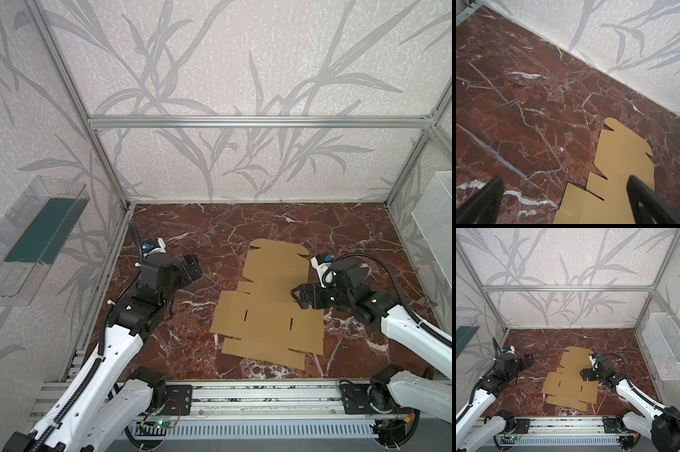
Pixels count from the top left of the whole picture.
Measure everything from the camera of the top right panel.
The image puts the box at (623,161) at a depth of 0.40 metres.
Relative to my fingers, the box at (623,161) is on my right.
